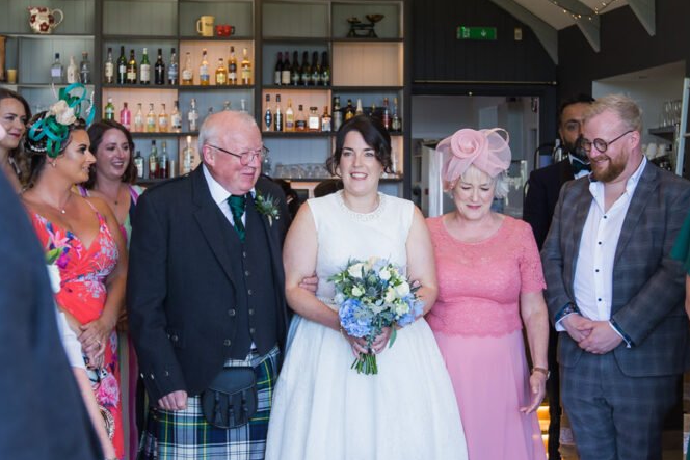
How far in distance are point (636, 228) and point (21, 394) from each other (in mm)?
3760

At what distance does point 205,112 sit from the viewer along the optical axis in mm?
11556

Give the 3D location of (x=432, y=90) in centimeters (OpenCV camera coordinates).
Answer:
(99, -157, 1340)

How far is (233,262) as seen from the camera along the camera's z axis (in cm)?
402

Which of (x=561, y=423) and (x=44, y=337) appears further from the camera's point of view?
(x=561, y=423)

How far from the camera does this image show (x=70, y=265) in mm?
4012

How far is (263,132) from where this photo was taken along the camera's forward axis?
458 inches

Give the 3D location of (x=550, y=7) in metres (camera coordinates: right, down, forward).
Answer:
(2.24, -2.43, 12.98)

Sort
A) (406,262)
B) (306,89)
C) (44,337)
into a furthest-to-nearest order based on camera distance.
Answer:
(306,89) > (406,262) > (44,337)

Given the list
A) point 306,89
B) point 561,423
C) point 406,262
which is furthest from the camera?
point 306,89

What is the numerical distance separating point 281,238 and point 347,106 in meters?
7.50

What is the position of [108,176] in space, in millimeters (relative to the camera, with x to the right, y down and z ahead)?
(-1081, -250, 5499)

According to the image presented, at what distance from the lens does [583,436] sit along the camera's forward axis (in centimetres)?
436

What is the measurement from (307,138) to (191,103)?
1.18 meters

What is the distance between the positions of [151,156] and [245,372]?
752 cm

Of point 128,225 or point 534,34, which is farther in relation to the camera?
point 534,34

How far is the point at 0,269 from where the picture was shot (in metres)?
0.69

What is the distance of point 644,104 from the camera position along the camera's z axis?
1252cm

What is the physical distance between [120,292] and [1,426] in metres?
3.88

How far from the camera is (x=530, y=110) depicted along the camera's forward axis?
13931mm

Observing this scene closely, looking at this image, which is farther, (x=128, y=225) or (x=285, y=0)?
(x=285, y=0)

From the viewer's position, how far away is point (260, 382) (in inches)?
164

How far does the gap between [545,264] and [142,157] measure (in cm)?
733
